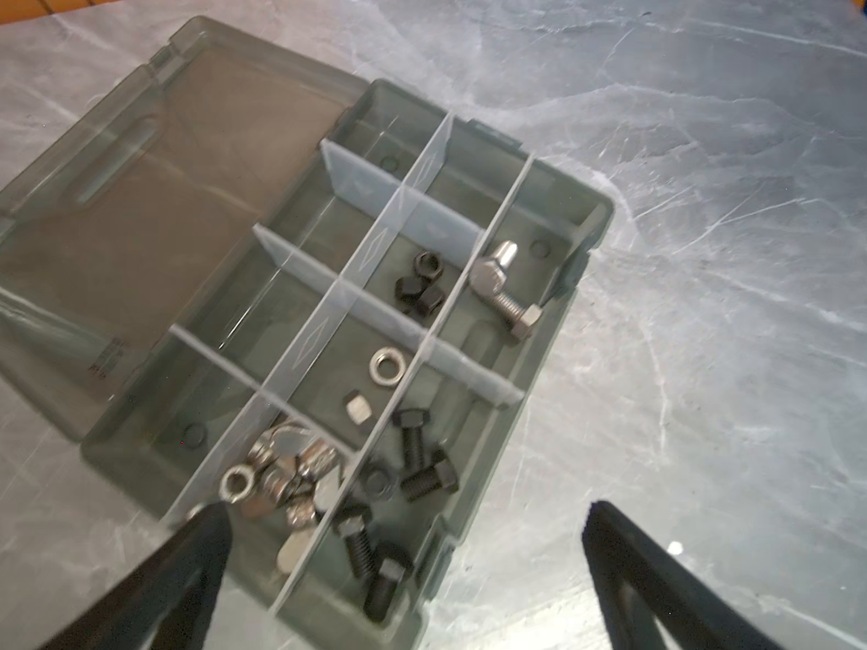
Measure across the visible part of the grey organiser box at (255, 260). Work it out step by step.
Actual size ≈ 31.3 cm
Endpoints: (143, 508), (342, 71)
Size in pixels = sqrt((342 - 143)^2 + (508 - 71)^2) = 480 px
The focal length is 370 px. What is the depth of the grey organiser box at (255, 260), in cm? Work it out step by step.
Distance from the camera = focal length * actual size / size in pixels = 370 * 31.3 / 480 = 24.1 cm
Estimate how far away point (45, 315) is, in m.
0.265
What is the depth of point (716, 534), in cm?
23.6
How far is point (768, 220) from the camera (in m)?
0.311
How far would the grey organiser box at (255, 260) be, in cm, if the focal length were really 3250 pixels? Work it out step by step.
Distance from the camera = focal length * actual size / size in pixels = 3250 * 31.3 / 480 = 211.9 cm
